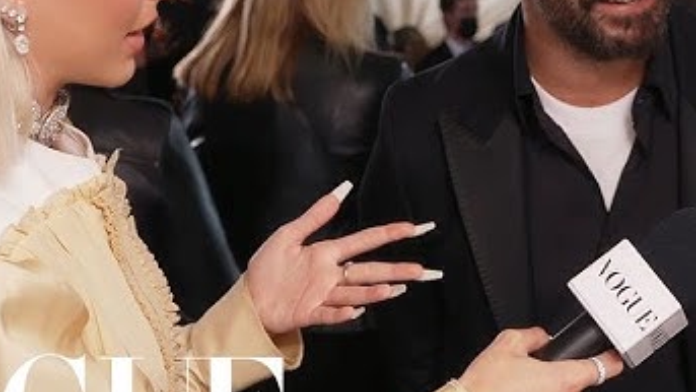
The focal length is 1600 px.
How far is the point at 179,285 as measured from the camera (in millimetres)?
2998

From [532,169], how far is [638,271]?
647mm

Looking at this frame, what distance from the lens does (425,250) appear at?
225 cm

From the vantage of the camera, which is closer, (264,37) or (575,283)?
(575,283)

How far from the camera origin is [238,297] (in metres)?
1.85

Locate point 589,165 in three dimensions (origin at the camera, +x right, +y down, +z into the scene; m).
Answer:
(0.33, -0.04, 2.14)

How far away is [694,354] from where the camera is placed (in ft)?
6.72

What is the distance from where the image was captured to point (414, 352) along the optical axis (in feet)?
7.72

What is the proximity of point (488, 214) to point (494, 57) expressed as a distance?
10.1 inches

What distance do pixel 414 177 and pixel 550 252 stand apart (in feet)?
0.76

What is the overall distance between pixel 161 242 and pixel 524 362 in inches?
58.1

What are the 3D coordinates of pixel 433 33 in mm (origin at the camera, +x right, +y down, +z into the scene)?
(529, -1011, 9906)

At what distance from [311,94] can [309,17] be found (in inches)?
6.6

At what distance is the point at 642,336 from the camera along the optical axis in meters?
1.50

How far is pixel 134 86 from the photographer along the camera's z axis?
11.8ft

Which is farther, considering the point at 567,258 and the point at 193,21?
the point at 193,21

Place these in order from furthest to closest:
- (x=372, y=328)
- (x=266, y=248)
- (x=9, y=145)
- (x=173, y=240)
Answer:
(x=372, y=328)
(x=173, y=240)
(x=266, y=248)
(x=9, y=145)

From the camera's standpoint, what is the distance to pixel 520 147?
2163 millimetres

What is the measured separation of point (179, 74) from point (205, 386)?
183 cm

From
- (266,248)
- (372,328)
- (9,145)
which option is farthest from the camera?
(372,328)

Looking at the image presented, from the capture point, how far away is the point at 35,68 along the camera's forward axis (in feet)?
5.20

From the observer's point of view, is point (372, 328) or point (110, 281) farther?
point (372, 328)

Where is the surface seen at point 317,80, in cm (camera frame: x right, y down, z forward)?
(-7, -25, 348)
